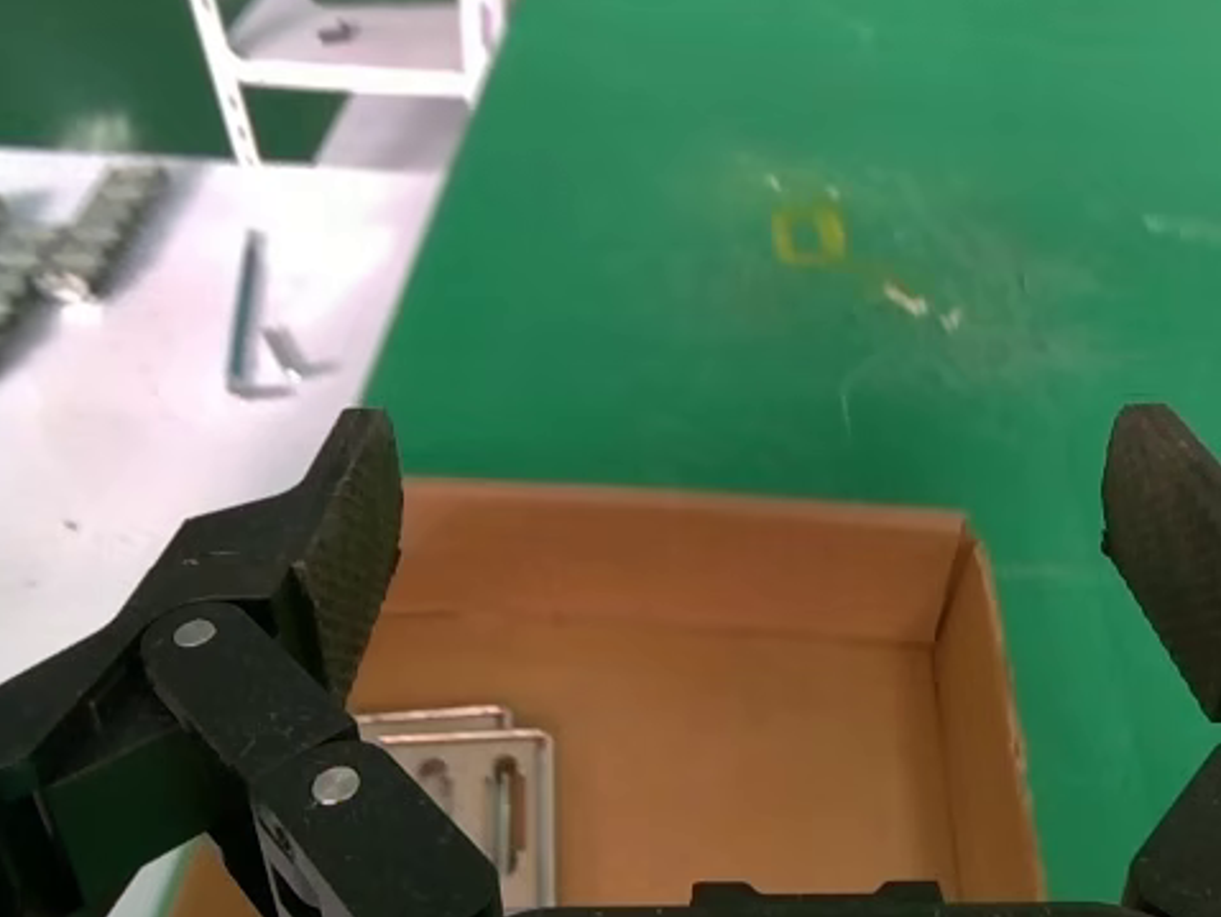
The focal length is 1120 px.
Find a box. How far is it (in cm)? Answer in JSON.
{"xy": [739, 642], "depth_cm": 33.1}
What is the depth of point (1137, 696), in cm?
33.1
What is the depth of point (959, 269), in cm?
47.3
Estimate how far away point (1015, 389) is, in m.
0.422
